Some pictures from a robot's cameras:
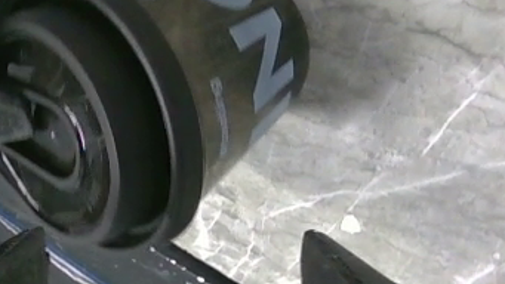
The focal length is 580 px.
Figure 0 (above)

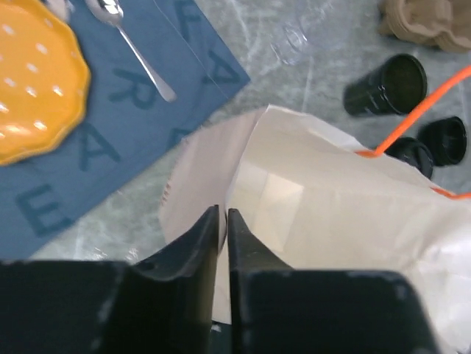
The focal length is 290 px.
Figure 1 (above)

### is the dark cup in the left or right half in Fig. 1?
Right

